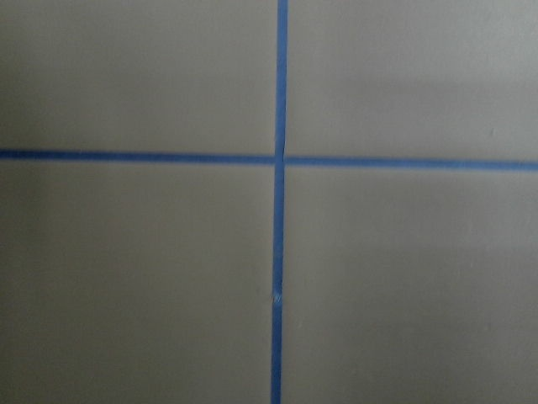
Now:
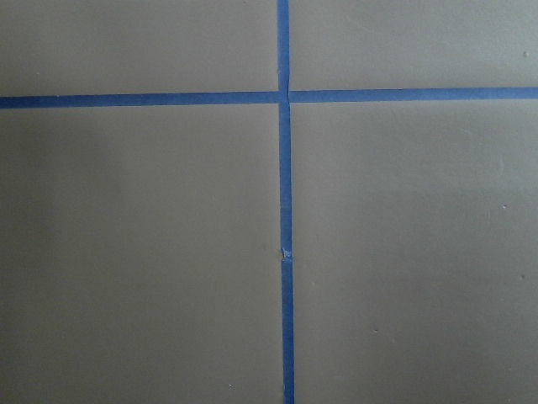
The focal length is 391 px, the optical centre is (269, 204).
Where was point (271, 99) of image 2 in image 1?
[268, 162]
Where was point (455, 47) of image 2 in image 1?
[430, 123]
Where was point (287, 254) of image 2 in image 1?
[277, 298]
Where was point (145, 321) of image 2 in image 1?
[148, 354]
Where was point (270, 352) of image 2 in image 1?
[258, 387]
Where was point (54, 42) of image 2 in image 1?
[81, 105]
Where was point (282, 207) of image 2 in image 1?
[275, 257]
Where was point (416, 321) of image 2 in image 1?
[391, 364]
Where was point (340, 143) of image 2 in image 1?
[328, 202]
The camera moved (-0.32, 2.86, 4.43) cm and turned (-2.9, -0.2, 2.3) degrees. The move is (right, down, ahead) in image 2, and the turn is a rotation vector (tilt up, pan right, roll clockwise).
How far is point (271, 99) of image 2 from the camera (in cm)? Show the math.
Match in image 1: (268, 162)
Lens distortion: small
With the camera's turn undone = (268, 162) rotated by (2.9, 0.2, -2.3) degrees = (267, 142)
Disparity in y = 142 − 99 = 43 px
Pixels from centre = 142 − 204 = -62 px
Depth = (focal length × move down − pixels from centre × move ahead) / disparity = (391 × 2.86 − (-62) × 4.43) / 43 = (1118.26 − (-274.66)) / 43 = 1392.92 / 43 = 32.4 cm
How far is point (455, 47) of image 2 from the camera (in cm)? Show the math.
Match in image 1: (430, 123)
Lens distortion: small
With the camera's turn undone = (430, 123) rotated by (2.9, 0.2, -2.3) degrees = (430, 95)
Disparity in y = 95 − 47 = 48 px
Pixels from centre = 95 − 204 = -109 px
Depth = (focal length × move down − pixels from centre × move ahead) / disparity = (391 × 2.86 − (-109) × 4.43) / 48 = (1118.26 − (-482.87)) / 48 = 1601.13 / 48 = 33.4 cm
